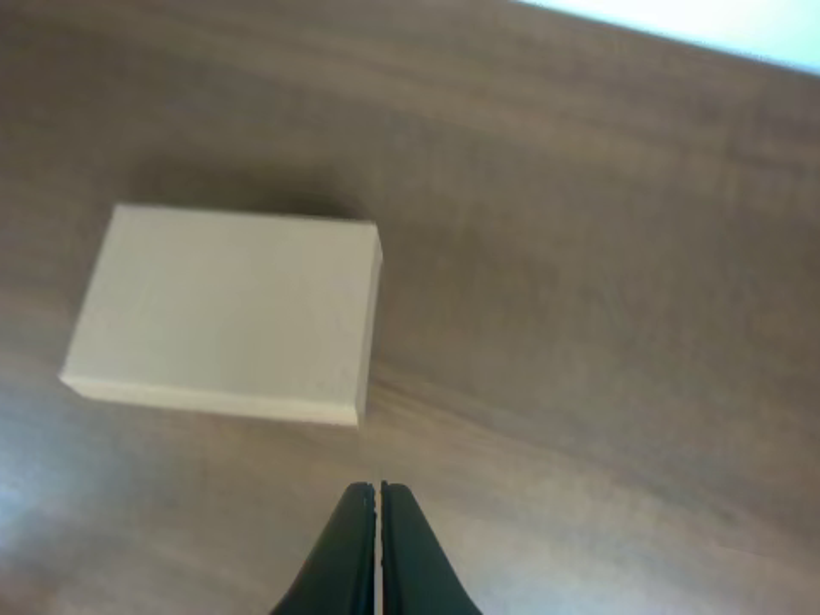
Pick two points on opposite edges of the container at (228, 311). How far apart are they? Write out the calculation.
True size ≈ 19.8 cm
Opposite edges: (84, 297), (374, 325)
Size in the image = √((374 - 84)² + (325 - 297)²) = 291 px
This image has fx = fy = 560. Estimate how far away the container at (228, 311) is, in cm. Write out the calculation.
Depth = focal length × true size / size in the image = 560 × 19.8 / 291 = 38.1 cm
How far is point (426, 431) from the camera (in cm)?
46.8
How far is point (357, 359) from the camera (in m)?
0.361
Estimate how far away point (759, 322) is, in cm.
47.6
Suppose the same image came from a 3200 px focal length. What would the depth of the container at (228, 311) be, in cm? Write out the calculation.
Depth = focal length × true size / size in the image = 3200 × 19.8 / 291 = 217.7 cm
